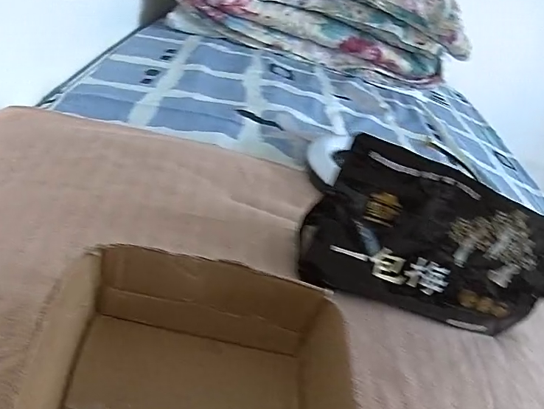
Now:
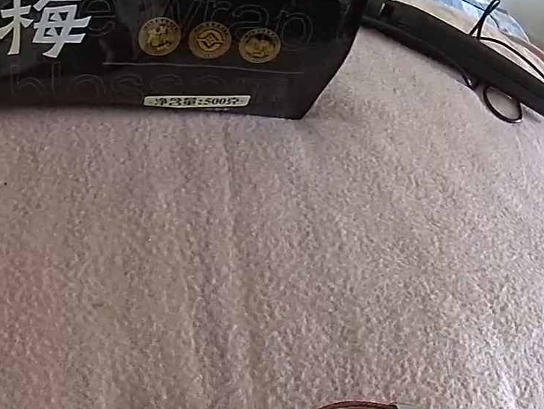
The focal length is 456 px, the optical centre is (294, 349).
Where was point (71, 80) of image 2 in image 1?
[425, 304]
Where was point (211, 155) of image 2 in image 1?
[473, 352]
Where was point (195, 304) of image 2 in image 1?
out of view
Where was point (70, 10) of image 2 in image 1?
[439, 275]
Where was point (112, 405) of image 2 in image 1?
out of view
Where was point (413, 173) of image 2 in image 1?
[539, 368]
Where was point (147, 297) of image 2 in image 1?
[467, 406]
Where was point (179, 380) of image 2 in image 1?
out of view
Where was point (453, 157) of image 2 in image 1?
out of view
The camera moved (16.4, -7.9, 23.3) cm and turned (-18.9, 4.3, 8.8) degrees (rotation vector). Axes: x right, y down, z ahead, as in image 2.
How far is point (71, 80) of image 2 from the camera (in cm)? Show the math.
Same point in image 1: (425, 304)
Lens distortion: too large to triangulate
Estimated depth ~ 14.6 cm
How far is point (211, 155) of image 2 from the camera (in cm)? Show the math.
Same point in image 1: (473, 352)
Lens distortion: too large to triangulate
Estimated depth ~ 17.2 cm
